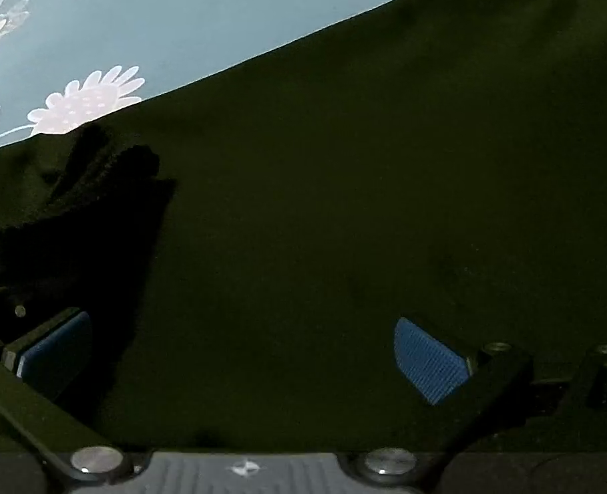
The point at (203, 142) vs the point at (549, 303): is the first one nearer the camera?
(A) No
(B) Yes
A
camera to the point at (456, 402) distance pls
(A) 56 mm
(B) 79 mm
B
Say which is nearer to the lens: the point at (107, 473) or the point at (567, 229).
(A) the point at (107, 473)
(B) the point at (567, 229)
A
